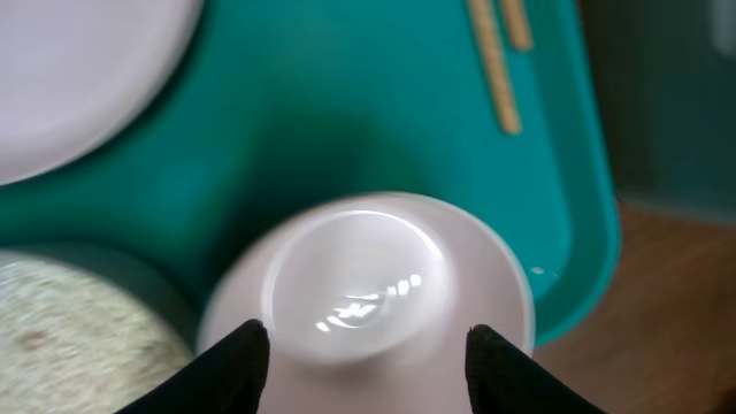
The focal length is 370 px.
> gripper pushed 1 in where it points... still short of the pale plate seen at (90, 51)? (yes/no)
yes
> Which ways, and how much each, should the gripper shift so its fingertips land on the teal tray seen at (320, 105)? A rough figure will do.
1 in to the left, 2 in up and 4 in forward.
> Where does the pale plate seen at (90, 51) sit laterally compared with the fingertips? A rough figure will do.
Maybe 4 in to the left.
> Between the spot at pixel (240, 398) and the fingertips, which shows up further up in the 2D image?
In the 2D image, the fingertips appear further up.
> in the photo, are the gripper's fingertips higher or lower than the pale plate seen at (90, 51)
The gripper's fingertips are lower in the photo.
